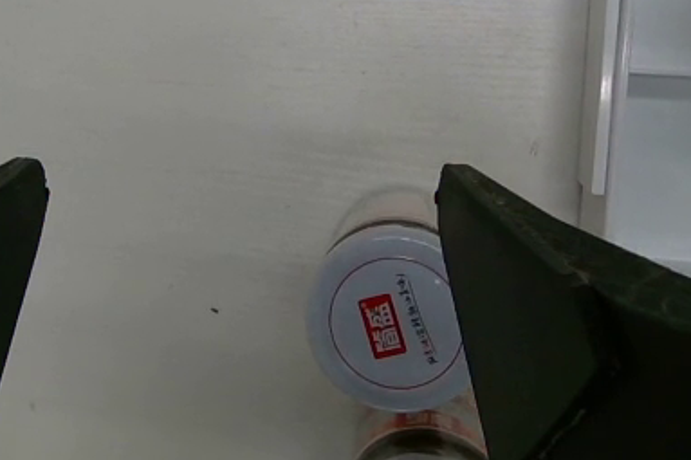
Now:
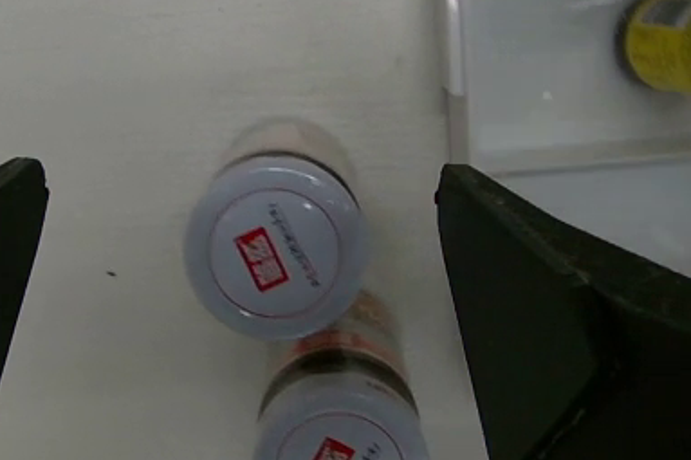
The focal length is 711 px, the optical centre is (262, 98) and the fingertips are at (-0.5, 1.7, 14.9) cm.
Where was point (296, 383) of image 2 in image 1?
[391, 459]
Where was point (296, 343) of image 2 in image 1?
[394, 417]
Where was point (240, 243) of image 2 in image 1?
[364, 306]
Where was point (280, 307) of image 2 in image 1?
[394, 378]
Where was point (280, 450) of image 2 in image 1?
out of view
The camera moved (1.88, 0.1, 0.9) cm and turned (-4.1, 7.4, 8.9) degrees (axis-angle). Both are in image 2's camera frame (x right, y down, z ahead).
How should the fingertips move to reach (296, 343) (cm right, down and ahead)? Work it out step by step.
In image 1: (394, 417)
Lens distortion: small
With the camera's turn undone = (394, 417) rotated by (4.1, -7.4, -8.9) degrees = (340, 337)
Disparity in x = 340 - 296 = 44 px
Pixels from centre = 340 - 262 = 78 px
Depth = (focal length * move right - pixels from centre * move ahead) / disparity = (711 * 1.88 - 78 * 0.9) / 44 = (1336.68 - 70.2) / 44 = 1266.48 / 44 = 28.8 cm
Right of the camera = (x - centre x) * depth / focal length = (296 - 262) * 28.8 / 711 = 1.4 cm
Down from the camera = (y - centre y) * depth / focal length = (343 - 98) * 28.8 / 711 = 9.9 cm
Offset = (right, down, depth) - fingertips = (1.4, 9.9, 28.8) - (-0.5, 1.7, 14.9) = (1.9, 8.2, 13.9) cm
Between the fingers? no
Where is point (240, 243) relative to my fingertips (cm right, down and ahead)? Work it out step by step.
In image 1: (364, 306)
Lens distortion: small
With the camera's turn undone = (364, 306) rotated by (4.1, -7.4, -8.9) degrees = (297, 239)
Disparity in x = 297 - 240 = 57 px
Pixels from centre = 297 - 262 = 35 px
Depth = (focal length * move right - pixels from centre * move ahead) / disparity = (711 * 1.88 - 35 * 0.9) / 57 = (1336.68 - 31.5) / 57 = 1305.18 / 57 = 22.9 cm
Right of the camera = (x - centre x) * depth / focal length = (240 - 262) * 22.9 / 711 = -0.7 cm
Down from the camera = (y - centre y) * depth / focal length = (243 - 98) * 22.9 / 711 = 4.7 cm
Offset = (right, down, depth) - fingertips = (-0.7, 4.7, 22.9) - (-0.5, 1.7, 14.9) = (-0.2, 3.0, 8.0) cm
Between the fingers? no
